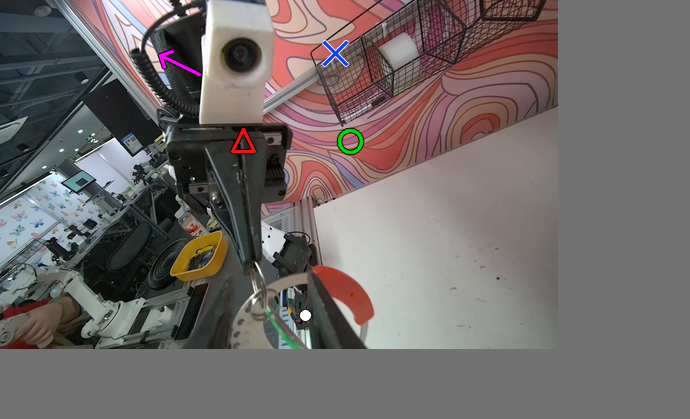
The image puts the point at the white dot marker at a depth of 451 mm.
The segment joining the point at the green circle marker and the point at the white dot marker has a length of 492 mm.
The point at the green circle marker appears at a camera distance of 652 mm.
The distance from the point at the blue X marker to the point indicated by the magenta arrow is 468 mm.
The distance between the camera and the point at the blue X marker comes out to 500 mm.
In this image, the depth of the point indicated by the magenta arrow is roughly 167 mm.
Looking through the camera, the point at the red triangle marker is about 142 mm away.
